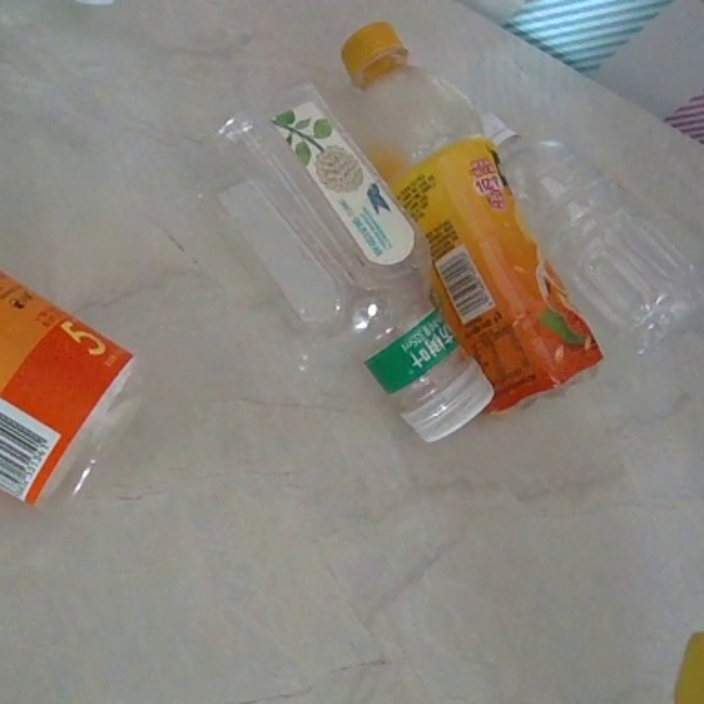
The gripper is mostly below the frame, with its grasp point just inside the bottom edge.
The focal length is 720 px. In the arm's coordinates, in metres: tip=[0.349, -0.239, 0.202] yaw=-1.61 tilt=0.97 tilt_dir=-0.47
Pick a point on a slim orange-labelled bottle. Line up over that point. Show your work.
Slim orange-labelled bottle: pixel (478, 263)
Where the gripper would land: (37, 690)
Error right in the image ≈ 0.162 m
Error up in the image ≈ 0.184 m
Image right, in the arm's axes = (cos(yaw), sin(yaw)) = (cos(-1.61), sin(-1.61)) = (-0.039, -0.999)
Image up, in the arm's axes = (-sin(yaw), cos(yaw)) = (0.999, -0.039)
Move = error right × image right + error up × image up = 0.162 × (-0.039, -0.999) + 0.184 × (0.999, -0.039) = (0.177, -0.169) m
Target = tip + move = (0.349, -0.239) + (0.177, -0.169) = (0.526, -0.408) m
Length of the move = √(0.177² + (-0.169)²) = 0.245 m
Already lined up (within 0.02 m)? 0.245 ≥ 0.02, so no
